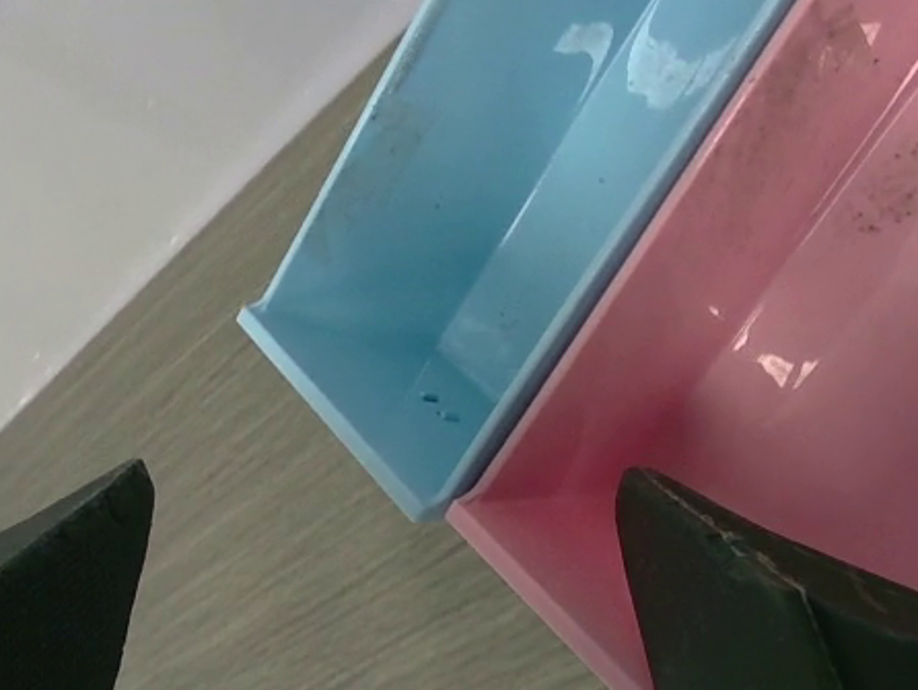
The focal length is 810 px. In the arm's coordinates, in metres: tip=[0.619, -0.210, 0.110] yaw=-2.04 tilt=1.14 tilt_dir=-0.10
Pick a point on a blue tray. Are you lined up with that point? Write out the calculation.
Blue tray: at (599, 13)
Spot straight below the gripper: (410, 478)
Error right in the picture: about 0.017 m
Error up in the picture: about 0.116 m
Picture right, in the arm's axes = (cos(yaw), sin(yaw)) = (cos(-2.04), sin(-2.04)) = (-0.452, -0.892)
Picture up, in the arm's axes = (-sin(yaw), cos(yaw)) = (0.892, -0.452)
Move = error right * picture right + error up * picture up = 0.017 * (-0.452, -0.892) + 0.116 * (0.892, -0.452) = (0.096, -0.068) m
New position = tip + move = (0.619, -0.210) + (0.096, -0.068) = (0.715, -0.278) m
Length of the move = sqrt(0.096^2 + (-0.068)^2) = 0.118 m
Lined up (within 0.02 m)? 0.118 >= 0.02, so no
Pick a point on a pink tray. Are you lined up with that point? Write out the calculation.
Pink tray: at (828, 342)
Spot straight below the gripper: (410, 478)
Error right in the picture: about 0.062 m
Error up in the picture: about 0.029 m
Picture right, in the arm's axes = (cos(yaw), sin(yaw)) = (cos(-2.04), sin(-2.04)) = (-0.452, -0.892)
Picture up, in the arm's axes = (-sin(yaw), cos(yaw)) = (0.892, -0.452)
Move = error right * picture right + error up * picture up = 0.062 * (-0.452, -0.892) + 0.029 * (0.892, -0.452) = (-0.002, -0.068) m
New position = tip + move = (0.619, -0.210) + (-0.002, -0.068) = (0.617, -0.278) m
Length of the move = sqrt((-0.002)^2 + (-0.068)^2) = 0.068 m
Lined up (within 0.02 m)? 0.068 >= 0.02, so no
